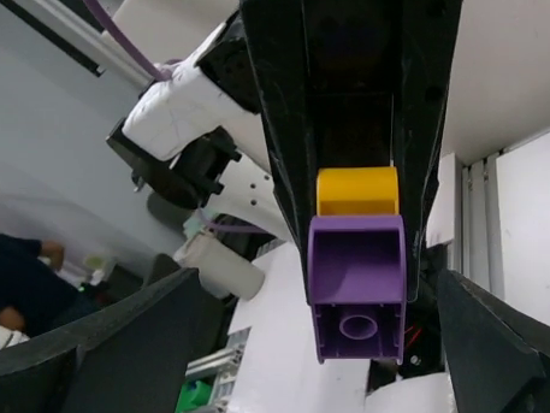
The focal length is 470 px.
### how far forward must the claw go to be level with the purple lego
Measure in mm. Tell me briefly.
Close to 13mm.

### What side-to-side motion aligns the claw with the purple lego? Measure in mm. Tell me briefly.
Estimate: 13mm right.

